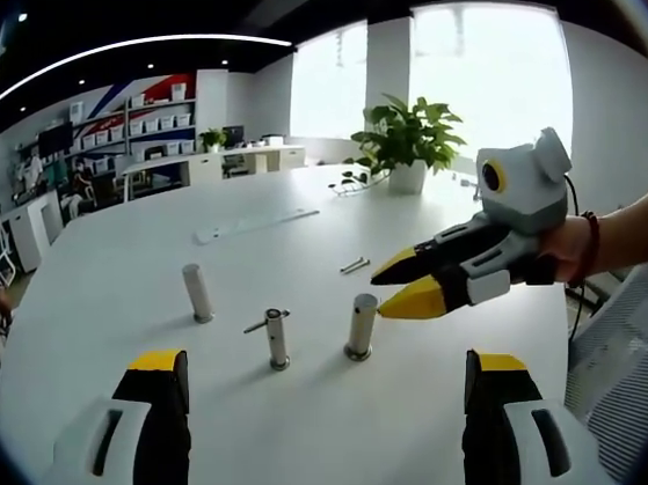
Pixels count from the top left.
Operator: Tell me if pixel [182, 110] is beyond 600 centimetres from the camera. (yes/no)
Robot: No
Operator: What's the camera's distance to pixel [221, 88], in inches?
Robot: Estimated at 163.7 inches.
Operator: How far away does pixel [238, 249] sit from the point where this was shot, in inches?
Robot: 15.8 inches.
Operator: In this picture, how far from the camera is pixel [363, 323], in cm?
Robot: That's 19.3 centimetres.
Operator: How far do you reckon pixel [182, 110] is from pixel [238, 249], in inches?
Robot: Roughly 199.1 inches in a straight line.
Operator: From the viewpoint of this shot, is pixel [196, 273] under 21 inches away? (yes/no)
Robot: Yes
